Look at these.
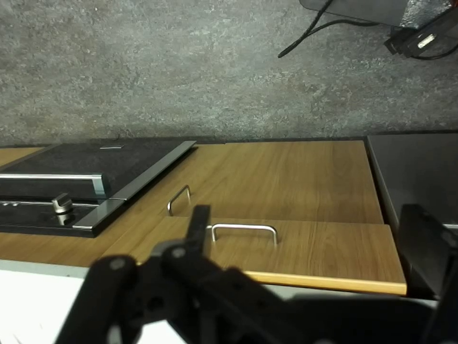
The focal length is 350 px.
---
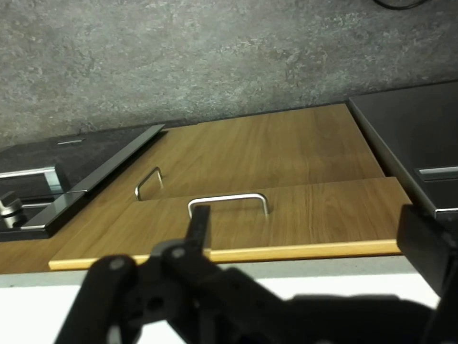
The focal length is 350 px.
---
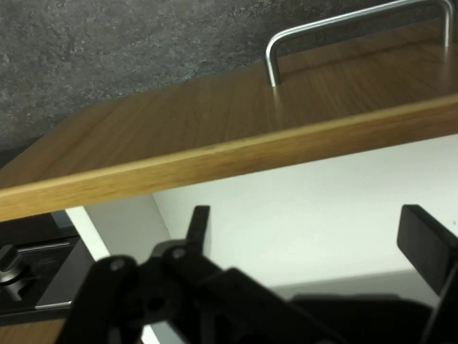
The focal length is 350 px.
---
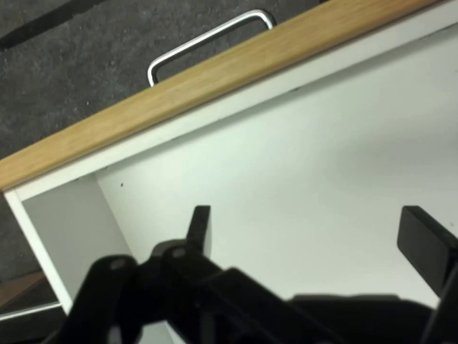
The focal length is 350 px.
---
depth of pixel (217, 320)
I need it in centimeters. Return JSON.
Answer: {"value_cm": 9.6}
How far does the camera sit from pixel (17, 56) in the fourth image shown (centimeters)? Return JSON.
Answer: {"value_cm": 125.1}
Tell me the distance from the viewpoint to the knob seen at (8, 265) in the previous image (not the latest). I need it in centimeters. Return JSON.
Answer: {"value_cm": 44.4}
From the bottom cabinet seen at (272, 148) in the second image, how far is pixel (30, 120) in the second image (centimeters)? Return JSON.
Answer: {"value_cm": 102.2}
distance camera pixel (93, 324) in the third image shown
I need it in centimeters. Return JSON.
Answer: {"value_cm": 8.5}
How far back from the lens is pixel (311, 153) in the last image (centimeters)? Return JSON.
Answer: {"value_cm": 30.9}
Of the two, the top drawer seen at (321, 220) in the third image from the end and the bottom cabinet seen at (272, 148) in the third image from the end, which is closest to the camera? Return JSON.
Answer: {"value": "top drawer"}
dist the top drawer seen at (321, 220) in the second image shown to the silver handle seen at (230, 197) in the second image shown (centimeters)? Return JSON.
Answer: {"value_cm": 12.0}
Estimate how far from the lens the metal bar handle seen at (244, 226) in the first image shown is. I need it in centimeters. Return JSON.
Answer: {"value_cm": 56.4}
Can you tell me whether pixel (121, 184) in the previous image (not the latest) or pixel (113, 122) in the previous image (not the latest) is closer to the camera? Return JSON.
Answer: {"value": "pixel (121, 184) in the previous image (not the latest)"}
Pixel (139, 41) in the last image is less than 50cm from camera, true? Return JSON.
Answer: {"value": false}
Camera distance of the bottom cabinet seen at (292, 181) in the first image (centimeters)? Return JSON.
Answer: {"value_cm": 85.5}
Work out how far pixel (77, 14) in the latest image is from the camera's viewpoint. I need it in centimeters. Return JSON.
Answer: {"value_cm": 114.2}
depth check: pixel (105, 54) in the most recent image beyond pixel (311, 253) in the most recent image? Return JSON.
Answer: {"value": true}
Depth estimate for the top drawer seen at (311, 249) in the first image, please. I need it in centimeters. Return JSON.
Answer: {"value_cm": 53.1}
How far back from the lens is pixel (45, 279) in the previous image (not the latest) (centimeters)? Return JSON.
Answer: {"value_cm": 43.9}
